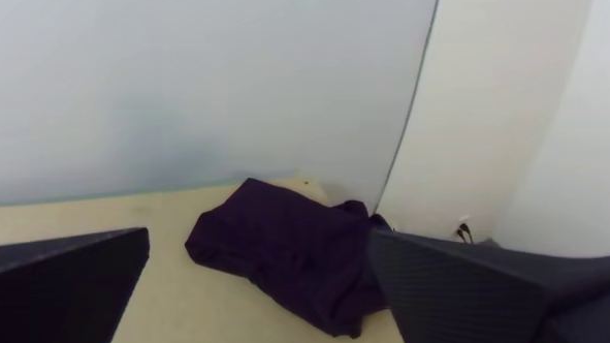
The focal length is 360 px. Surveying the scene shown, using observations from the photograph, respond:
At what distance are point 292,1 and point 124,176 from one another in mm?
415

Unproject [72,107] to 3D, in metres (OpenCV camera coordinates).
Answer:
(-0.355, -0.095, 0.455)

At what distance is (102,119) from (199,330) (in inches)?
13.91

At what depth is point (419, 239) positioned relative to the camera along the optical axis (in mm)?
87

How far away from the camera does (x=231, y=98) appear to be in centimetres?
57.8

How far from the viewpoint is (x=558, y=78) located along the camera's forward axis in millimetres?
1087

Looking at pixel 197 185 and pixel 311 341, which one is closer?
pixel 311 341

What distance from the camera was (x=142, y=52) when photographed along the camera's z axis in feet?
1.513

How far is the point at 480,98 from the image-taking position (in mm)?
898

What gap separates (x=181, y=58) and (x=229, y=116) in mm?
138

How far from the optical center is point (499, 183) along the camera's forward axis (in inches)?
50.96

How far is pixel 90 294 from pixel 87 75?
19.31 inches

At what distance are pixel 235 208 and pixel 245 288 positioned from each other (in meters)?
0.111

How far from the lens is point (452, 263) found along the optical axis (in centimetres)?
7.0

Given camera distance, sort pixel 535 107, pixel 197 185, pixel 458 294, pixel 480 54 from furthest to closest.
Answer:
pixel 535 107, pixel 480 54, pixel 197 185, pixel 458 294

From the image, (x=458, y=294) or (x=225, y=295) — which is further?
(x=225, y=295)

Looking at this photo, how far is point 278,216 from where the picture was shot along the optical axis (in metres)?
0.474

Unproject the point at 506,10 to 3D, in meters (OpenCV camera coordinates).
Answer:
(0.538, -0.399, 0.746)

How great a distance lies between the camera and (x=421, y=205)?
107.6cm

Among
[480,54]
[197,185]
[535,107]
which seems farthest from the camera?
[535,107]

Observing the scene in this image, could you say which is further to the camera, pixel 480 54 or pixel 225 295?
pixel 480 54

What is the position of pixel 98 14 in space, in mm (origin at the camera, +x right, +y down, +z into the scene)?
(-283, -216, 396)

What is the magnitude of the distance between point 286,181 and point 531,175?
4.282 ft
